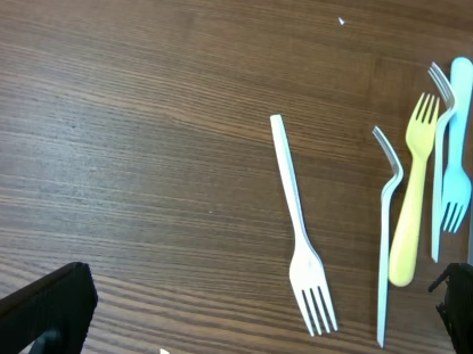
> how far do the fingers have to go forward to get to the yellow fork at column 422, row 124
22.4 cm ahead.
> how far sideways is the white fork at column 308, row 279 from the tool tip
It's 2.8 cm right.
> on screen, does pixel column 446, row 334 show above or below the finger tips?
In the image, pixel column 446, row 334 is below the finger tips.
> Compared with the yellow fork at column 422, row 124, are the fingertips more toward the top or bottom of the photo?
The fingertips are nearer the bottom of the photo than the yellow fork at column 422, row 124.
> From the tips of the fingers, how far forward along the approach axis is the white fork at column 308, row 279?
Approximately 13.6 cm.
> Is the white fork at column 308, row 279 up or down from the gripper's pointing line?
Go down.
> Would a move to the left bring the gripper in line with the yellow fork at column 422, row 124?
No.
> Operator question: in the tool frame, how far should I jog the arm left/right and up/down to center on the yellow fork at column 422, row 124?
Shift 12.9 cm right and 4.8 cm down.
